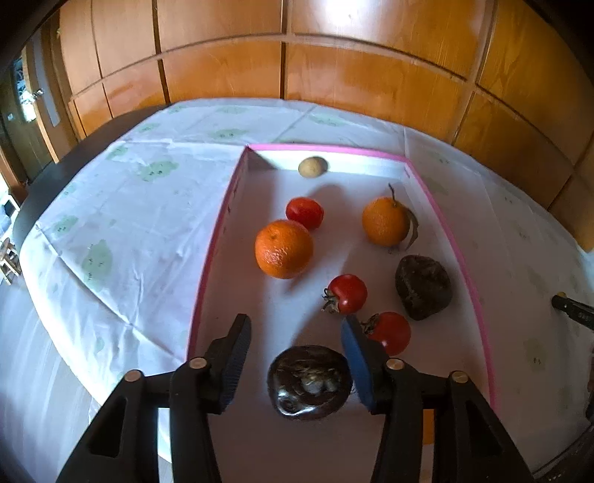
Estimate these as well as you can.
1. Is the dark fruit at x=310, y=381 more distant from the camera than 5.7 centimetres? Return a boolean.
True
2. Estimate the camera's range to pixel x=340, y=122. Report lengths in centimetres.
Approx. 33.9 centimetres
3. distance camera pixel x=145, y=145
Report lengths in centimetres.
Approx. 30.2 centimetres
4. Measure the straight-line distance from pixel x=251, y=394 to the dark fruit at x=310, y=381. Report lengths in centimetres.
Approx. 4.2 centimetres
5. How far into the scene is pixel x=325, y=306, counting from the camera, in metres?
Approx. 0.134 metres
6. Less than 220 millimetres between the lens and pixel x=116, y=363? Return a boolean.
True
